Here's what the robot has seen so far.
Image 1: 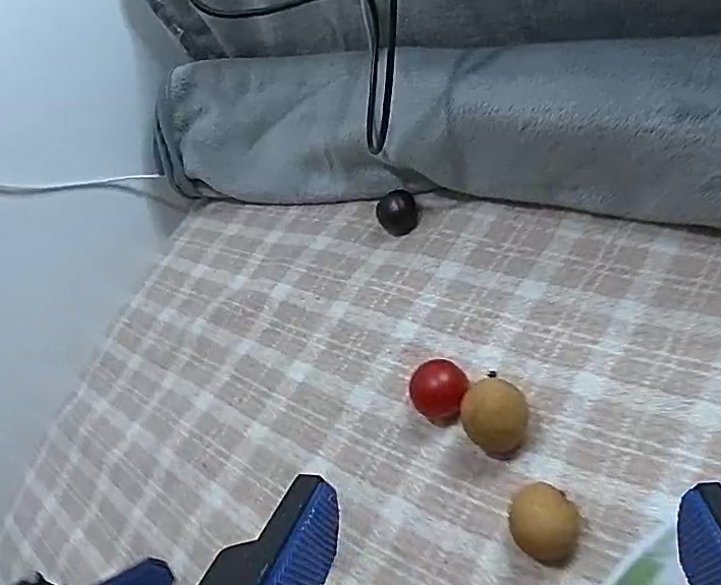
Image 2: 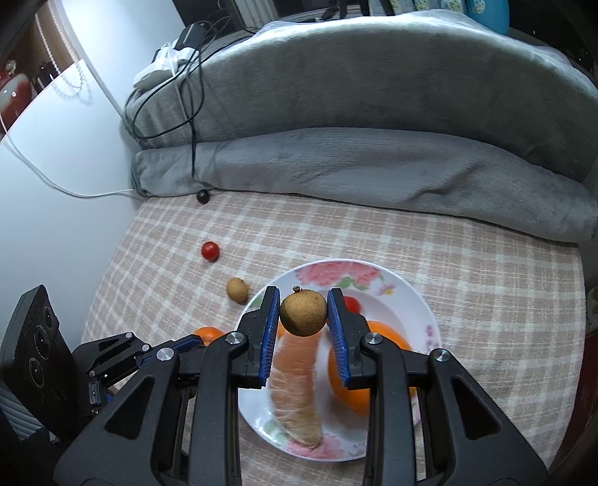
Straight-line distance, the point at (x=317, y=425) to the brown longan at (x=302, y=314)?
approx. 0.100 metres
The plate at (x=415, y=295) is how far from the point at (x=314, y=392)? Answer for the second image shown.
approx. 0.110 metres
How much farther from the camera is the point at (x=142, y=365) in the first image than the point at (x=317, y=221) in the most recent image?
0.128 metres
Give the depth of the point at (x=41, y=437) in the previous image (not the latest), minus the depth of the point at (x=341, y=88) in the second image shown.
0.225 metres
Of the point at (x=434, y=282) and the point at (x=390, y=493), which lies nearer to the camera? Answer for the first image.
the point at (x=390, y=493)
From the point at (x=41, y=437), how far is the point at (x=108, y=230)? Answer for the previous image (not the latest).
approx. 0.169 metres
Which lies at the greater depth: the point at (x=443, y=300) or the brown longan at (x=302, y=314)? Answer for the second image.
the point at (x=443, y=300)
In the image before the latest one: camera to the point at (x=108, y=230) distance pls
approx. 0.478 metres
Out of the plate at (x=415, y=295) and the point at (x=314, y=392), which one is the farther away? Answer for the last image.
the plate at (x=415, y=295)
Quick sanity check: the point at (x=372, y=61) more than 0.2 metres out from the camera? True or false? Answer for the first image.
true
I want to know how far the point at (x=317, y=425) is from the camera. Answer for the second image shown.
approx. 0.127 metres
